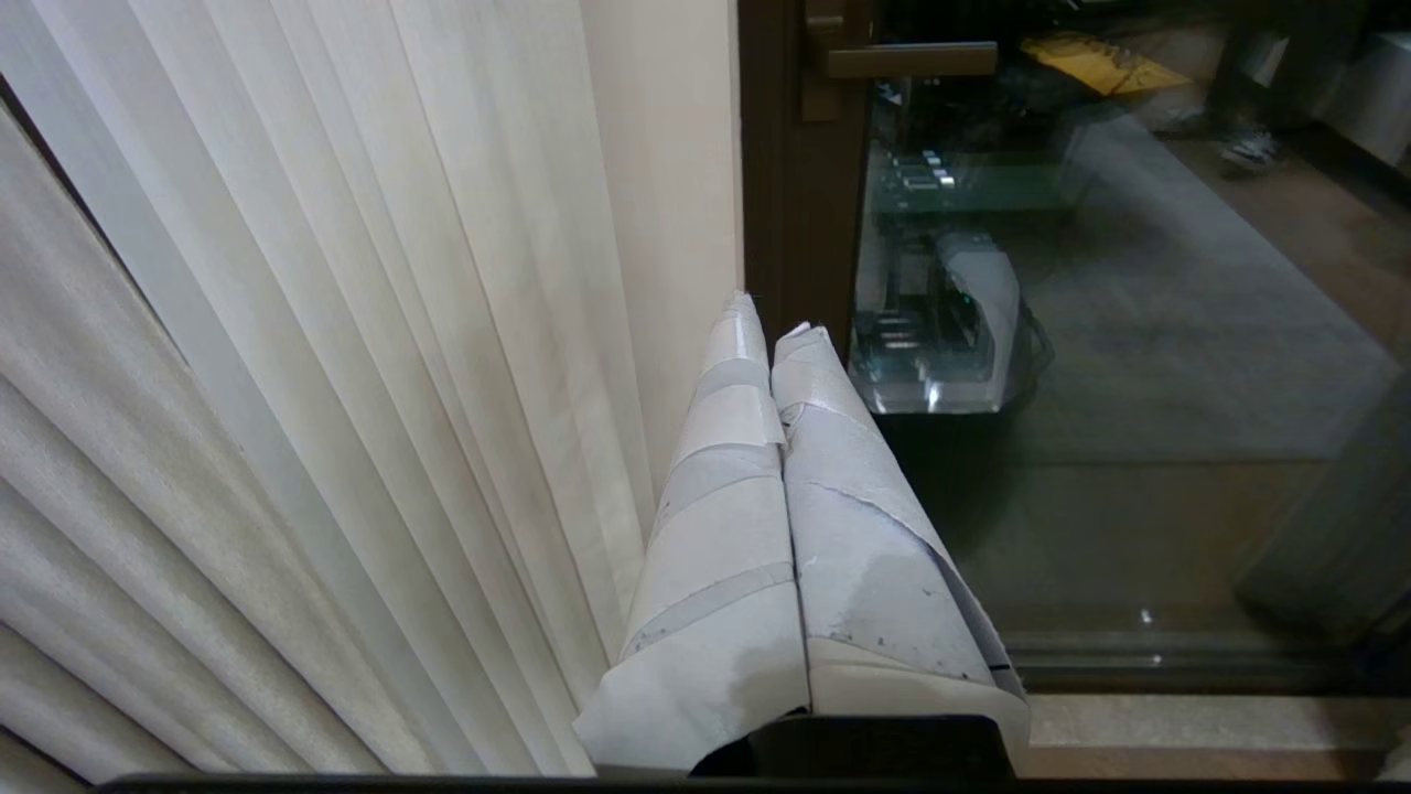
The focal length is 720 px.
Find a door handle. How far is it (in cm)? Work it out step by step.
Position in the image: (844, 58)
Opposite edges: (807, 60), (997, 60)
Apparent size = 997 - 807 = 190 px
Physical size ≈ 13.9 cm
Depth = focal length · physical size / apparent size = 720 · 13.9 / 190 = 52.7 cm
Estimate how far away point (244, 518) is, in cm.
49.9
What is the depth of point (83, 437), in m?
0.424
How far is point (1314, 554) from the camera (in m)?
0.974
